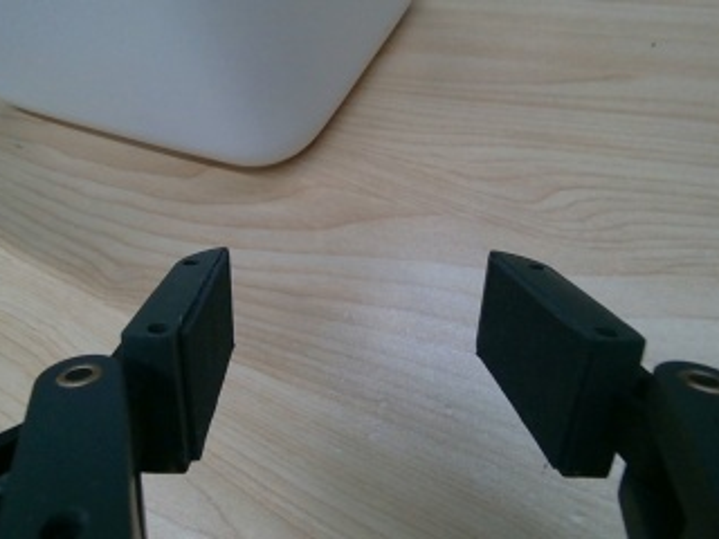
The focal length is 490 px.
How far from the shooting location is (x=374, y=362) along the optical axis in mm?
167

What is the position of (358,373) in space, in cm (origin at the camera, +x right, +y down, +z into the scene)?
(-0.1, 3.5, 16.5)

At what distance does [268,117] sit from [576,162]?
0.401 feet

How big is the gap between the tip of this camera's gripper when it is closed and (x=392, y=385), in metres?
0.060

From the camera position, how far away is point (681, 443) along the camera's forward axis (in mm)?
63

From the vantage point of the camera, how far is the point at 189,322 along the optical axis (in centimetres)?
7.5

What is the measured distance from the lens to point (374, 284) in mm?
183

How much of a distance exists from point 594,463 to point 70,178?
0.867 feet

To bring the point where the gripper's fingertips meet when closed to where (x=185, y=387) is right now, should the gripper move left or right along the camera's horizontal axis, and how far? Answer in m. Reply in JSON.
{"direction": "left", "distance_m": 0.025}

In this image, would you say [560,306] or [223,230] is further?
[223,230]

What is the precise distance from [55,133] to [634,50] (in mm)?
304

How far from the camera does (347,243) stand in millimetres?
195

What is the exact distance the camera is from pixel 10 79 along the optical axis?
0.241m

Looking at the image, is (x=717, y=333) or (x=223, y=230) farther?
(x=223, y=230)

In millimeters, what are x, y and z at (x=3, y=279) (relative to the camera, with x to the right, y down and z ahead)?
(-167, 5, 215)

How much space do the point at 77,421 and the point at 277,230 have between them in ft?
0.498

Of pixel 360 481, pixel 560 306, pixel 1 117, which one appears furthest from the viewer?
pixel 1 117

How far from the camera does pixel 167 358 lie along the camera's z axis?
0.228ft

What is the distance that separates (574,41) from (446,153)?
91 millimetres

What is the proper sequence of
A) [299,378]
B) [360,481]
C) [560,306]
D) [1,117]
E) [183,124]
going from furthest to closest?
[1,117]
[183,124]
[299,378]
[360,481]
[560,306]

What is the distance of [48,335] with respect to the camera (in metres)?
0.194

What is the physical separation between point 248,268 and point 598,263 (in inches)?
5.06

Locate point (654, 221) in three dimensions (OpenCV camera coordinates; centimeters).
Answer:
(10.3, -1.7, 18.0)

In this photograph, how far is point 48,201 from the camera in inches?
9.45

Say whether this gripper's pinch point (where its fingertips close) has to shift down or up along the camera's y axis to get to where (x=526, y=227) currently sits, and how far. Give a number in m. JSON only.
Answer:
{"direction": "up", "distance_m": 0.022}

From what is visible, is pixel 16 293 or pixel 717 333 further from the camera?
pixel 16 293

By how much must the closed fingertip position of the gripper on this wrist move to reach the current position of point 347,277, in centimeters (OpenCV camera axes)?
(-0.4, -0.3, 7.4)
